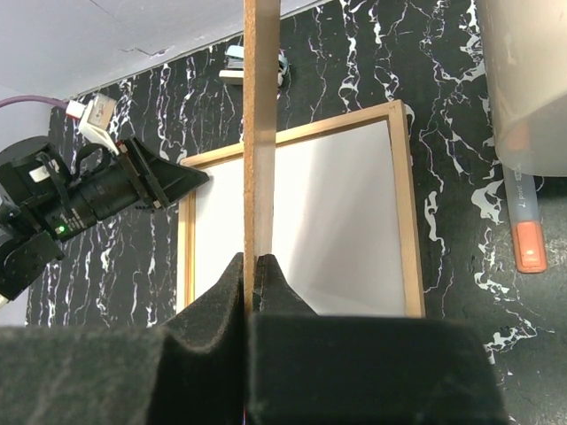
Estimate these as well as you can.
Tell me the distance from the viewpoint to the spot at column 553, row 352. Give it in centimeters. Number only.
33.7
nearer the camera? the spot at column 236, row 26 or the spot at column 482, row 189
spot at column 482, row 189
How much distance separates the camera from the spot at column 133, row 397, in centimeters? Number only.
3.0
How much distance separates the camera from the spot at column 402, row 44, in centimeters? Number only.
45.4
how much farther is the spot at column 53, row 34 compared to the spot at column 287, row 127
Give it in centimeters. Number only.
12.3
